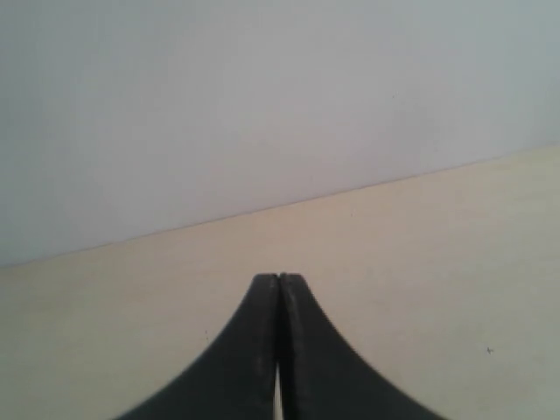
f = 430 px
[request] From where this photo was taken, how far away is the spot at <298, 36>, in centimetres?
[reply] 64.6 centimetres
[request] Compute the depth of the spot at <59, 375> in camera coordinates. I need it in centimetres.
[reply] 51.1 centimetres
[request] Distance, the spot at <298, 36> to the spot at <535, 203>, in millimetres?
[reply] 471 millimetres
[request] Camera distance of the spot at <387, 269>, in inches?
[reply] 24.0 inches
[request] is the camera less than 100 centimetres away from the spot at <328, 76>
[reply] yes
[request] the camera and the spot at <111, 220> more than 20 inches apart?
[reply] yes
